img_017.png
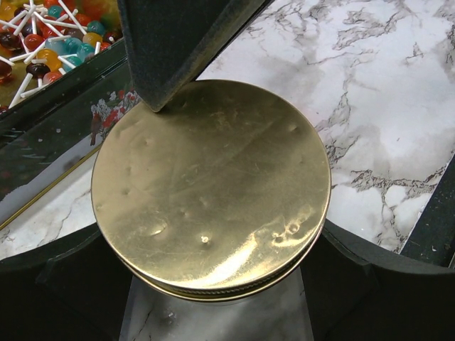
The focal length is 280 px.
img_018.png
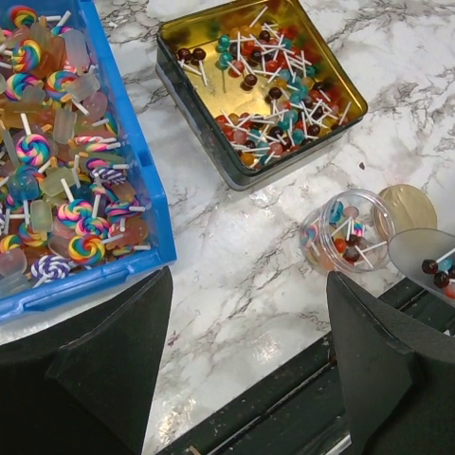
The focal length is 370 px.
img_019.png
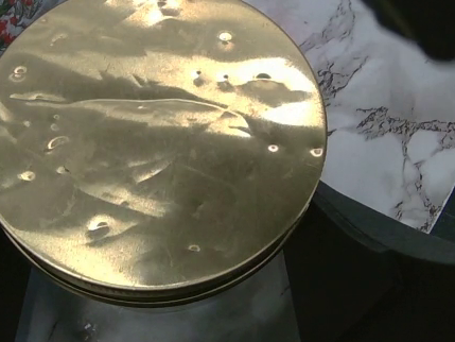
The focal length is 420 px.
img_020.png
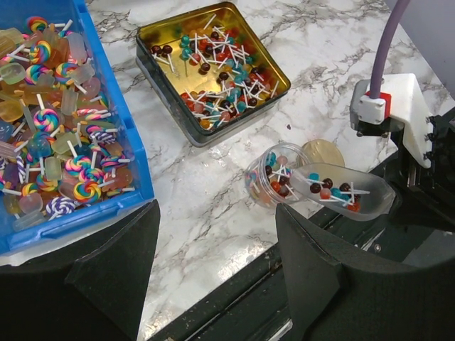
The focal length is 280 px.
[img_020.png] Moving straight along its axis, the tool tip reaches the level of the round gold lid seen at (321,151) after 243 mm.
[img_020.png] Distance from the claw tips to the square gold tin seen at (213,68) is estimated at 351 mm.
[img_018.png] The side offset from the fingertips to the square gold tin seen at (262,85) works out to 4 mm right.
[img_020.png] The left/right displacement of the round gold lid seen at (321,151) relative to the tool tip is 159 mm right.
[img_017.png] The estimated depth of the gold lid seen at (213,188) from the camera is 91 mm.
